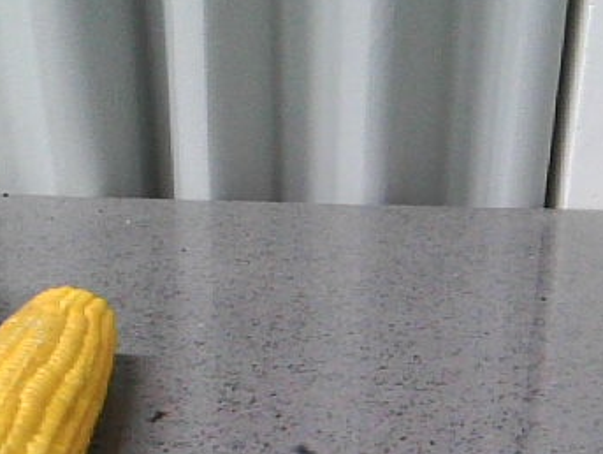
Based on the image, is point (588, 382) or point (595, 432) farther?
point (588, 382)

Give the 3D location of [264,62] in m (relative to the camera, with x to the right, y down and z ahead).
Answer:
(-0.029, -0.131, 0.704)

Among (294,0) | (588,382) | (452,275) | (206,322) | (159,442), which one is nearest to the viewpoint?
(159,442)

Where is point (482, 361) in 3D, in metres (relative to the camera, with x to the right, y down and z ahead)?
(0.087, 0.065, 0.408)

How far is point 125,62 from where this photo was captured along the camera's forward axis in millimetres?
713

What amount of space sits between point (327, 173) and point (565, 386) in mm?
359

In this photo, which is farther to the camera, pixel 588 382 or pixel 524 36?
pixel 524 36

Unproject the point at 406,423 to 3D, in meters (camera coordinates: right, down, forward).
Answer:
(0.044, 0.081, 0.350)

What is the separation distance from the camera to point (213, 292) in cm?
49.1

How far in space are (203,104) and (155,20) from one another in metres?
0.082

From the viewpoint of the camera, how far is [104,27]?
0.694 meters

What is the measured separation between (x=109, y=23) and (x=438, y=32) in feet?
0.844

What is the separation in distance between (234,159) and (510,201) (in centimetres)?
22.5

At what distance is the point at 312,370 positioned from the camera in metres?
0.397

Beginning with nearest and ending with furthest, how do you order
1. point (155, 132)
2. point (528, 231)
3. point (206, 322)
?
point (206, 322)
point (528, 231)
point (155, 132)

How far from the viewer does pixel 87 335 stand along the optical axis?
13.21 inches

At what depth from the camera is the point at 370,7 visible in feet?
2.147

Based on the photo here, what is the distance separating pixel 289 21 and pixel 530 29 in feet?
0.611

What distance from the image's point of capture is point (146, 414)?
1.161 feet

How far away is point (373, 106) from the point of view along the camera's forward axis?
675mm

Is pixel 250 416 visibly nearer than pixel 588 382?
Yes

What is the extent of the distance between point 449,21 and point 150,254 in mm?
295

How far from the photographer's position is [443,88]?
68.6 centimetres
